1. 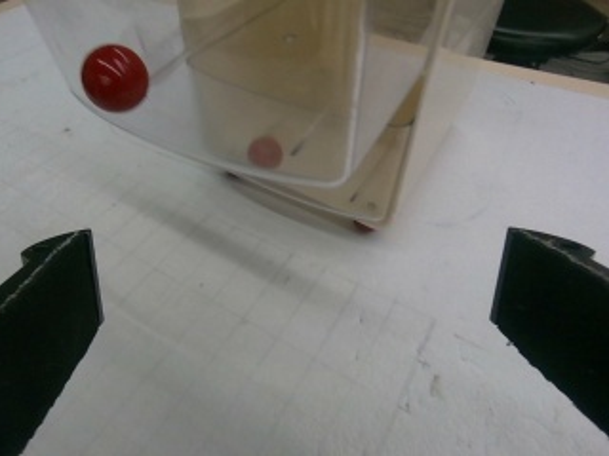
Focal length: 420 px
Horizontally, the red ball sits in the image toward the left.
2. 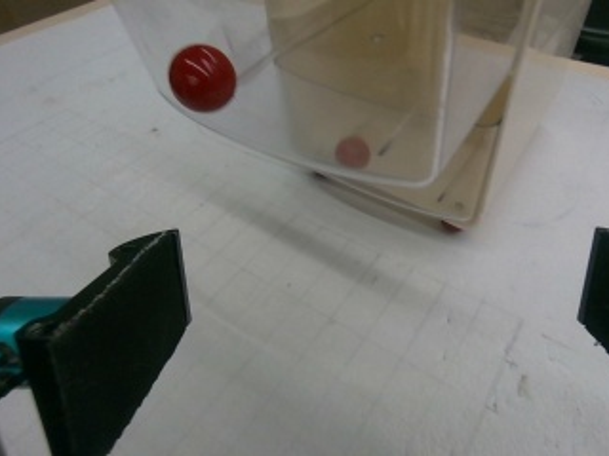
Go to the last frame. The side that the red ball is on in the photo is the left.
